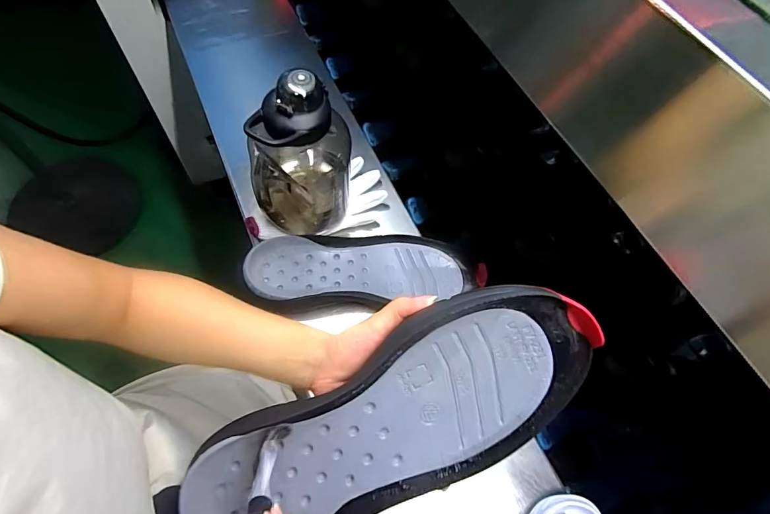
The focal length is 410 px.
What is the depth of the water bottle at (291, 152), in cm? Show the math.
Endpoints: (287, 70), (310, 235)
Actual size ~ 21.1 cm
Apparent size = sqrt((310 - 287)**2 + (235 - 70)**2) = 167 px
Depth = focal length * actual size / apparent size = 410 * 21.1 / 167 = 51.8 cm
